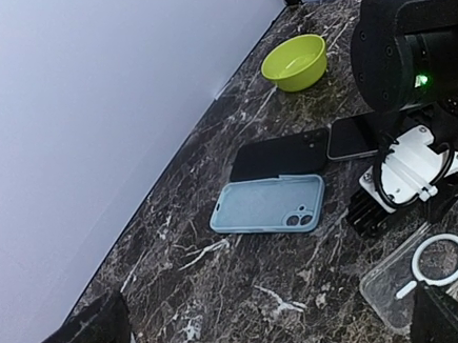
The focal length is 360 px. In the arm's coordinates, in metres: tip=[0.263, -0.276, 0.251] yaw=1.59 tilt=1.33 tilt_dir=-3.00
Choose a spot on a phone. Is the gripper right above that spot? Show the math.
Phone: at (352, 141)
Where the gripper would land: below the picture
Offset right in the picture ~ 0.002 m
Offset up in the picture ~ 0.295 m
Picture right, in the arm's axes = (cos(yaw), sin(yaw)) = (cos(1.59), sin(1.59)) = (-0.019, 1.000)
Picture up, in the arm's axes = (-sin(yaw), cos(yaw)) = (-1.000, -0.019)
Move = offset right * picture right + offset up * picture up = 0.002 * (-0.019, 1.000) + 0.295 * (-1.000, -0.019) = (-0.295, -0.004) m
Goal = tip + move = (0.263, -0.276) + (-0.295, -0.004) = (-0.032, -0.280) m
Length of the move = sqrt((-0.295)**2 + (-0.004)**2) = 0.295 m
Lined up (within 0.02 m)? 0.295 >= 0.02, so no
